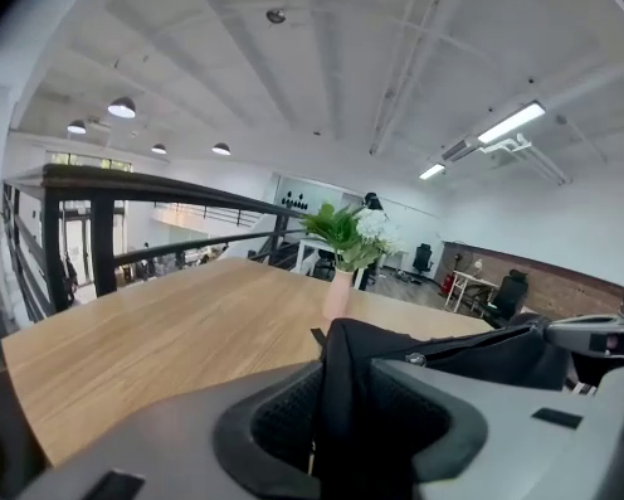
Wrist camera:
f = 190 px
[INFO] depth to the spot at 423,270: 457.6 centimeters
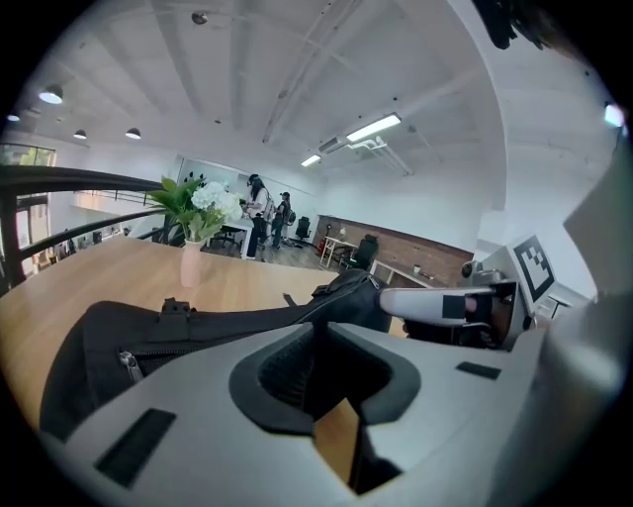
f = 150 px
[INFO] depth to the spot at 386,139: 242.2 centimeters
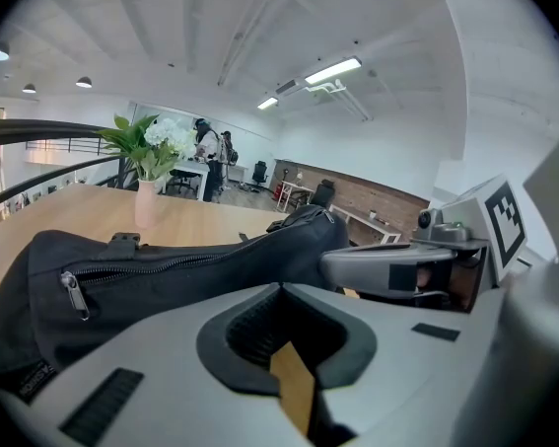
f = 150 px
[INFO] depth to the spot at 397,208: 223.9 centimeters
